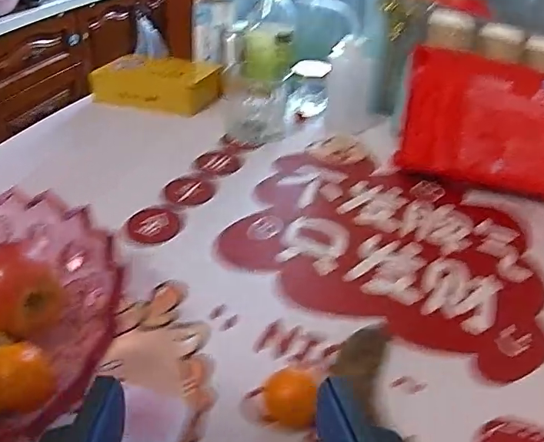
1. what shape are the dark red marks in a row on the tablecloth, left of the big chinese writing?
round, like circles or ovals
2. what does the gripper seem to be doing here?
reaching for the small orange fruit
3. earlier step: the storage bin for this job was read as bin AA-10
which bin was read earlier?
bin AA-10
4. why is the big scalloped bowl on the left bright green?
it's not green, the bowl on the left is pinkish red.
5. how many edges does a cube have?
a cube has 12 edges.
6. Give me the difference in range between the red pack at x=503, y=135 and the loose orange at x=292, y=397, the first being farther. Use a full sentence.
The extra depth of the red pack at x=503, y=135 over the loose orange at x=292, y=397 is 236 mm.
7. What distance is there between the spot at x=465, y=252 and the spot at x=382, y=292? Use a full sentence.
The distance from the spot at x=465, y=252 to the spot at x=382, y=292 is 120 mm.
